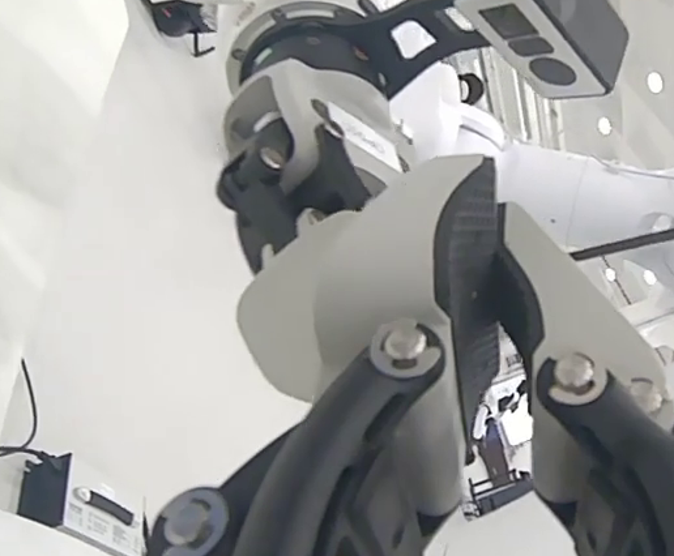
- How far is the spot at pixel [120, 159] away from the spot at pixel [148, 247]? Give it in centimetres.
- roughly 26.9 centimetres
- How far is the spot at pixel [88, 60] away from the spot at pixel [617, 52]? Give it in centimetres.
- roughly 45.5 centimetres
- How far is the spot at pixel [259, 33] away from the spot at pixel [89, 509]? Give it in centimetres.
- roughly 118.1 centimetres
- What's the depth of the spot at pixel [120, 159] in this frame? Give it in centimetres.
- roughly 198.3 centimetres
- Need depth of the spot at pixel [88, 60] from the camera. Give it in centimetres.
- roughly 53.6 centimetres
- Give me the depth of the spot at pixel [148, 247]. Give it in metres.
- roughly 1.993 metres
